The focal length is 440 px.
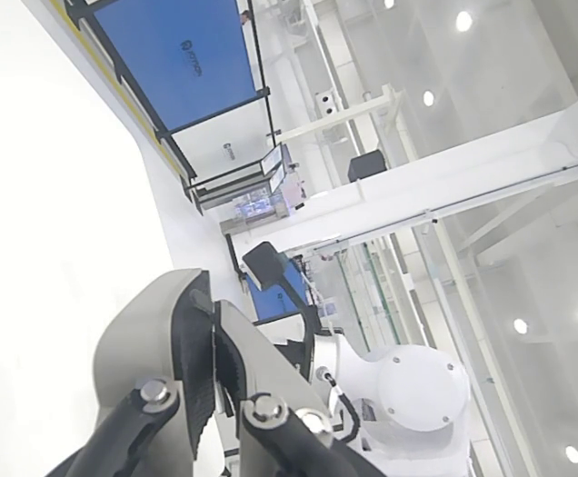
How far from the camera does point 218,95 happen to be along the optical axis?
9.931 ft

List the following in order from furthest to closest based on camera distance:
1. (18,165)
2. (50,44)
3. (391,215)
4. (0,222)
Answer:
(391,215) > (50,44) > (18,165) > (0,222)

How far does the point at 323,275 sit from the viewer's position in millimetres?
5641

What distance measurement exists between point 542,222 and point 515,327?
3.998 feet

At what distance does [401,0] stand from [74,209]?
243.73 inches

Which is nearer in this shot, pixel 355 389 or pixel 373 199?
pixel 355 389

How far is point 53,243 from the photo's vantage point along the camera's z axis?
331mm

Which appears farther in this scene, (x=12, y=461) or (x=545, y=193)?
(x=545, y=193)

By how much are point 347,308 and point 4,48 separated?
5.538 m

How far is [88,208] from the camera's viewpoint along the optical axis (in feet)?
1.411

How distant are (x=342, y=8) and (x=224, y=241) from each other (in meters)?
3.956

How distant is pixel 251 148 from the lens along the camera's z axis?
371.4cm

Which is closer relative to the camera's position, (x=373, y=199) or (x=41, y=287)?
(x=41, y=287)

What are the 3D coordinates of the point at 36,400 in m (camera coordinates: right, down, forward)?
(-0.169, 0.108, 0.238)

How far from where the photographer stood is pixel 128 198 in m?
0.572

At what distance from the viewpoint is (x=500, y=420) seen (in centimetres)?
506.6

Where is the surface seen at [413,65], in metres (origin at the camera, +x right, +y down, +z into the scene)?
(1.453, -2.061, 5.735)

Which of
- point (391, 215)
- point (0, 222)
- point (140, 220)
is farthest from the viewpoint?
point (391, 215)

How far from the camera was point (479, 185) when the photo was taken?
388.6 centimetres

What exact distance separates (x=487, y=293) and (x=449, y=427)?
543.5 centimetres

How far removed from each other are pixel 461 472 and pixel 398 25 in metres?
6.285

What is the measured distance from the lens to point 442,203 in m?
3.961

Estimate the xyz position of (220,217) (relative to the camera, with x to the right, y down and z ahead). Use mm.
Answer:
(-759, -221, 4477)
